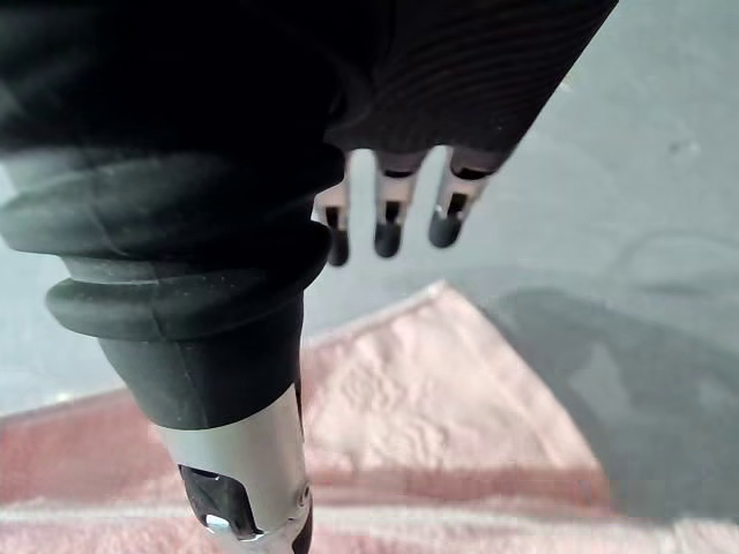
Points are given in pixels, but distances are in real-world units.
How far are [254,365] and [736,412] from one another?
35.2cm

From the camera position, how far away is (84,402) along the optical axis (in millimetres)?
184

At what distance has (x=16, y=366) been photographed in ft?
0.601

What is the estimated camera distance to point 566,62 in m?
0.068

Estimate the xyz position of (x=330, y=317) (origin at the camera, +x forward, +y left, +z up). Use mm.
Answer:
(216, 18, -17)

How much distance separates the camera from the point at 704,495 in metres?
0.227

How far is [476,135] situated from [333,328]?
0.491ft

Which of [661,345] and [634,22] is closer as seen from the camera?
[661,345]

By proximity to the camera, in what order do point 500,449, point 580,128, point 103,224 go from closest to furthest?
1. point 103,224
2. point 500,449
3. point 580,128

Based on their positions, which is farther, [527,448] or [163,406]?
[527,448]

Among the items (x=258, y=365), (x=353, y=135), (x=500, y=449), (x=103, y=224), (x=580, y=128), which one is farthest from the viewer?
(x=580, y=128)

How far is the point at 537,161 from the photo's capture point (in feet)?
0.890

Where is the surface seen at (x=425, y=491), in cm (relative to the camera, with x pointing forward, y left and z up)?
(19.0, -3.6, -10.9)

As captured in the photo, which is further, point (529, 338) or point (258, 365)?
point (529, 338)

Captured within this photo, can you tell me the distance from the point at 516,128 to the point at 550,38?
2.8 centimetres

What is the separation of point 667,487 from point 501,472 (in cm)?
12.4

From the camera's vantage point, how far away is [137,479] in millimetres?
172

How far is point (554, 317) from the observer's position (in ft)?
0.790

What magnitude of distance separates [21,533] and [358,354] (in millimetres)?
189

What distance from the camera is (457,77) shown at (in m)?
0.065

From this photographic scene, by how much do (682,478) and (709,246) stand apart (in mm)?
181

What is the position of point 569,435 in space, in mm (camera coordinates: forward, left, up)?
(220, -132, -92)

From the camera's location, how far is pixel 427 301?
0.752 feet
